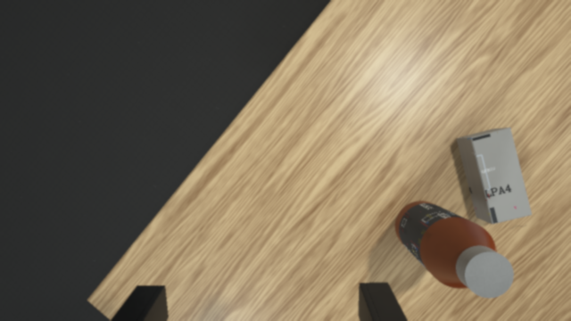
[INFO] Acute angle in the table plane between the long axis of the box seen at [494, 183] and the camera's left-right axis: 75 deg
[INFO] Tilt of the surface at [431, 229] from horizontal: 89 deg
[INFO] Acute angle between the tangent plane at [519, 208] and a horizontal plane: 0 deg
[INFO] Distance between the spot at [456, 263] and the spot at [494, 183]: 0.117 m
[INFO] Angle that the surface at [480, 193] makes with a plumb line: 1 deg
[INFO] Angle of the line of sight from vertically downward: 5 deg
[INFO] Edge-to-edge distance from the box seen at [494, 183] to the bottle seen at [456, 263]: 0.028 m
